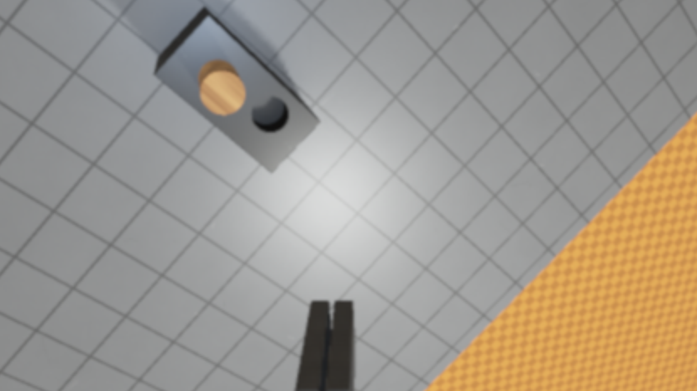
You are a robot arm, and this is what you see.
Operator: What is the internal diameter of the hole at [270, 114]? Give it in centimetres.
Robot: 2.6
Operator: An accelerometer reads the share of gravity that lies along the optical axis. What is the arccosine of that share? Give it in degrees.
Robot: 27
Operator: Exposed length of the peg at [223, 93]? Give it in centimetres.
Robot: 4.3
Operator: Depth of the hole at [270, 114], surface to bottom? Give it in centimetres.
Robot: 2.4
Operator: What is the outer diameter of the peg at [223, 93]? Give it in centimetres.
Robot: 2.6
